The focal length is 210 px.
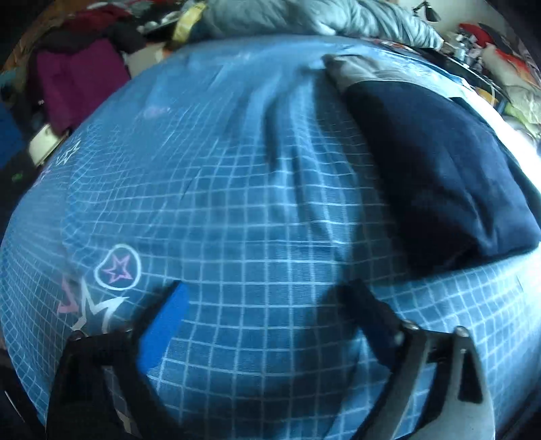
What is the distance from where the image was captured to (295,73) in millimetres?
302

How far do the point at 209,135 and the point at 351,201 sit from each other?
15.4 centimetres

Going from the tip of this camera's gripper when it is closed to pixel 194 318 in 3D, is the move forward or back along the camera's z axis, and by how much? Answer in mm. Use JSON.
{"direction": "back", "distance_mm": 26}

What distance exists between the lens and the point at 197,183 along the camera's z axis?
0.518 feet

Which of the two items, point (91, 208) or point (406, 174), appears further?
point (91, 208)

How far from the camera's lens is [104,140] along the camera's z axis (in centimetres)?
24.8

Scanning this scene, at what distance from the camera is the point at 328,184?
147 millimetres

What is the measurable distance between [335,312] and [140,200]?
173 mm

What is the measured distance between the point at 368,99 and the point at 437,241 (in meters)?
0.163

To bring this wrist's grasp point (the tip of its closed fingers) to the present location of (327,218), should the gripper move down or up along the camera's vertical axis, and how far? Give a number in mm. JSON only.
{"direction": "up", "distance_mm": 39}

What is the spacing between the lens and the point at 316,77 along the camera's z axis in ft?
0.923

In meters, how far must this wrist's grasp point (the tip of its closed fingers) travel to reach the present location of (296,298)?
0.027

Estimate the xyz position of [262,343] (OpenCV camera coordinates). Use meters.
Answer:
(-0.003, 0.061, 0.096)

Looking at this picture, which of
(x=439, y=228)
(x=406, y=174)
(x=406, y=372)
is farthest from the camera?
(x=406, y=174)

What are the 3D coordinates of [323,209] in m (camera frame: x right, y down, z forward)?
(0.036, -0.011, 0.136)

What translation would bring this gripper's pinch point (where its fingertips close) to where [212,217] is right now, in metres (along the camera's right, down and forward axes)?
(-0.038, -0.040, 0.009)

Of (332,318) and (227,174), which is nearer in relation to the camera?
(332,318)

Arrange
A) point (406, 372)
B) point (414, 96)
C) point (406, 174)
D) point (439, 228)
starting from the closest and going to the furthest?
point (406, 372)
point (439, 228)
point (406, 174)
point (414, 96)

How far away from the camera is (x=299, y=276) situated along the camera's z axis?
115mm

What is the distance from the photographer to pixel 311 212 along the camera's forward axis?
0.444 ft

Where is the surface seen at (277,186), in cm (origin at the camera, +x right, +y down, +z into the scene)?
(0.6, -2.8, 15.0)

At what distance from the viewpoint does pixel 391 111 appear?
148 millimetres

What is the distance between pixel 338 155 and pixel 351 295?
11.8 cm

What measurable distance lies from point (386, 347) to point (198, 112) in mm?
293

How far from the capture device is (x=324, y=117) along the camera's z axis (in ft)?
0.654

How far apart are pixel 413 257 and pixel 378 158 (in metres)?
0.087
